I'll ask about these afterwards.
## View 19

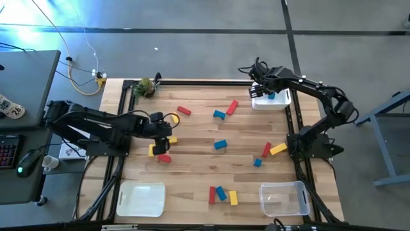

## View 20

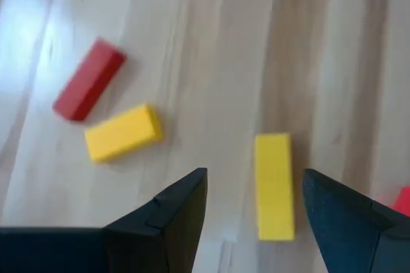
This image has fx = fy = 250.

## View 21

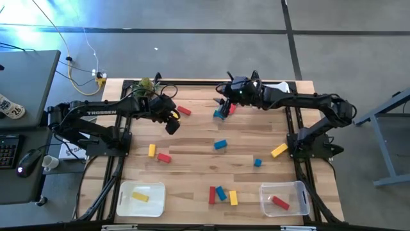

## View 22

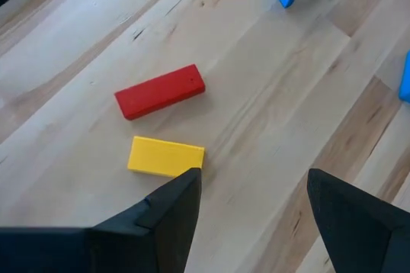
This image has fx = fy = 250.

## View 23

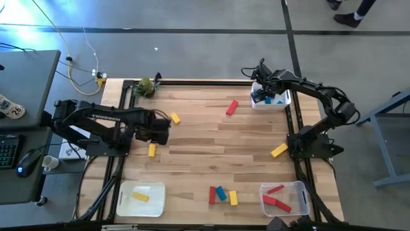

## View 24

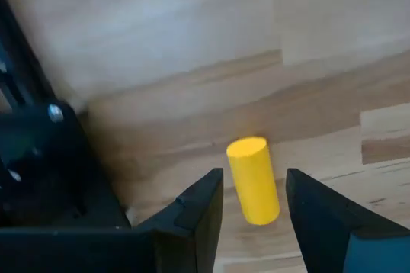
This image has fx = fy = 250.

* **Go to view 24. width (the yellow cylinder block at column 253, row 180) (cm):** 3.0
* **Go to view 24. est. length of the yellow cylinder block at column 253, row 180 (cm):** 6.8
